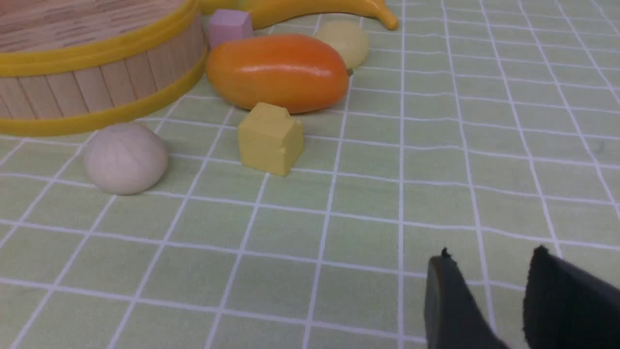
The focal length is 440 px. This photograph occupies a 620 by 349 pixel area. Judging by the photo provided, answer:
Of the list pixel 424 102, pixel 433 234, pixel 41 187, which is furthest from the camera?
pixel 424 102

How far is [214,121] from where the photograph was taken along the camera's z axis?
35.9 cm

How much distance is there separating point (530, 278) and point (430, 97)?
30.1 centimetres

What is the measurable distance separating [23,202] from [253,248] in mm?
160

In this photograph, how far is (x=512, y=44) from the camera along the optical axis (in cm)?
46.1

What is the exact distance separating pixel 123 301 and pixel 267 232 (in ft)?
0.290

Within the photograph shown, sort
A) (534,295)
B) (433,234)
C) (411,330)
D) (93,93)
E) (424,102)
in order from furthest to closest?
(424,102), (93,93), (433,234), (411,330), (534,295)

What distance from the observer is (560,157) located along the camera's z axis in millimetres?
331

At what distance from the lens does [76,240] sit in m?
0.270

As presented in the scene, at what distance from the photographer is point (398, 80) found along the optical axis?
1.344 feet

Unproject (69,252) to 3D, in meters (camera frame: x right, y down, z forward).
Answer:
(-0.149, 0.042, 0.263)

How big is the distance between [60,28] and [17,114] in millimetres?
123

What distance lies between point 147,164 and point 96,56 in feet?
0.313

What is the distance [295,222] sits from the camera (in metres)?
0.282

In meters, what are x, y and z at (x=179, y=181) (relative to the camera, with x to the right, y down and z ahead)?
(-0.098, -0.001, 0.308)

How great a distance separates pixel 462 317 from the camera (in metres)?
0.087

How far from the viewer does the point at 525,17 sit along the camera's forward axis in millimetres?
507

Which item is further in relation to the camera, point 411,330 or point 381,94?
point 381,94

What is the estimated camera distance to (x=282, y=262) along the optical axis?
25.9 centimetres

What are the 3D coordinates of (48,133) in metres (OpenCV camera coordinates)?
(-0.210, -0.038, 0.342)

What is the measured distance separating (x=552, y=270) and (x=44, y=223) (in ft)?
0.949

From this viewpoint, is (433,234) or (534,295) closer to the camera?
(534,295)

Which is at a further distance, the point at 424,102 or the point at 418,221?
the point at 424,102
